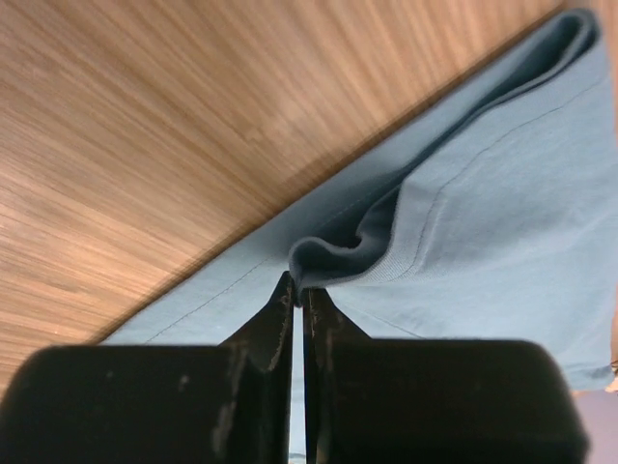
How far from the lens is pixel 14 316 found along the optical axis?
13.8 centimetres

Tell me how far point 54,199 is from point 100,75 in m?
0.042

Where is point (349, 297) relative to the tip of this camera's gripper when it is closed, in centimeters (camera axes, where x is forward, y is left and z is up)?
(3.2, -2.2, -1.2)

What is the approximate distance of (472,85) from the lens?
0.117 metres

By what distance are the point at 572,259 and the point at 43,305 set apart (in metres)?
0.278

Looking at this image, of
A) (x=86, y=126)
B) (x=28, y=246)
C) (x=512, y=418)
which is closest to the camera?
(x=512, y=418)

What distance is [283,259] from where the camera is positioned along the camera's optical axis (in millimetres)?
153

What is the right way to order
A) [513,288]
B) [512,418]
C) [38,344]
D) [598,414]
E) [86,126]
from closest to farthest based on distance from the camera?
[512,418]
[86,126]
[38,344]
[513,288]
[598,414]

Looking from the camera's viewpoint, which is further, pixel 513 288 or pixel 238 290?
pixel 513 288

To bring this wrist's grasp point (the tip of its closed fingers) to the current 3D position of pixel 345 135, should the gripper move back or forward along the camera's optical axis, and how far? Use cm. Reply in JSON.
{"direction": "back", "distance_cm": 2.9}

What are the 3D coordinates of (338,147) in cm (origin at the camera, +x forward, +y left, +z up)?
(12.3, -0.9, 2.8)

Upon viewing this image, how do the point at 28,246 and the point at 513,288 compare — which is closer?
the point at 28,246

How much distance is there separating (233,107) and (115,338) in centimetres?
11.5

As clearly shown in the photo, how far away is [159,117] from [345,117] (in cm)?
5.3

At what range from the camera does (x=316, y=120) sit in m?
0.113

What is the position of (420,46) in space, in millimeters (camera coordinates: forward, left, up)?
(105, -31, 52)

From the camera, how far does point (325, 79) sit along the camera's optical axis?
0.104 meters

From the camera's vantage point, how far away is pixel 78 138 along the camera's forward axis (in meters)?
0.097

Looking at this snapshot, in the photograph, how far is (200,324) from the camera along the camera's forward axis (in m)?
0.171

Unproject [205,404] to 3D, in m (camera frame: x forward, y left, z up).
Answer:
(0.031, 0.009, -0.014)

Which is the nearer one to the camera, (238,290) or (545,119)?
(545,119)

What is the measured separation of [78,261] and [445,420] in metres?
0.132

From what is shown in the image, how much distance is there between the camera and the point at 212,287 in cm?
15.4

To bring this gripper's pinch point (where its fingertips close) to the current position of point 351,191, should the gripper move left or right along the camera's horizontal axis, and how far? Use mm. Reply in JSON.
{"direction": "right", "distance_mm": 18}

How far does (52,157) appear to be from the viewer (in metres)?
0.099

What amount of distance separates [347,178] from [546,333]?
0.963 feet

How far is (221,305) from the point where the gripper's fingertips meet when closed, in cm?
4.1
